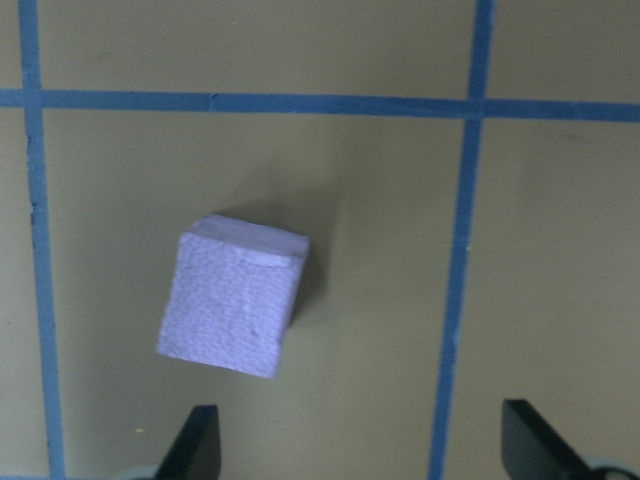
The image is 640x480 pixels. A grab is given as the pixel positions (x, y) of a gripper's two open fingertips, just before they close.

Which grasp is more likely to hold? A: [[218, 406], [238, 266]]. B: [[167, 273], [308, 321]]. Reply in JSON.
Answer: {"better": "B", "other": "finger_hits_object"}

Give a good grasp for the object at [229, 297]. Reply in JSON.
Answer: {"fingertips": [[165, 270], [313, 305]]}

